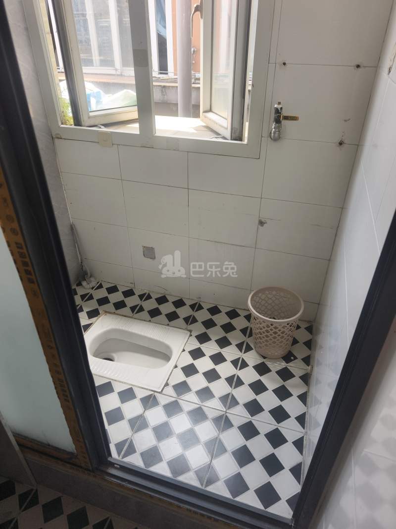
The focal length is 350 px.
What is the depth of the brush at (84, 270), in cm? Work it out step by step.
Opposite edges: (70, 224), (95, 286)
True span across the line of sight ~ 37.4 cm
Span in the image = sqrt((95 - 70)**2 + (286 - 224)**2) = 67 px
Depth = focal length * true span / span in the image = 350 * 37.4 / 67 = 195.4 cm
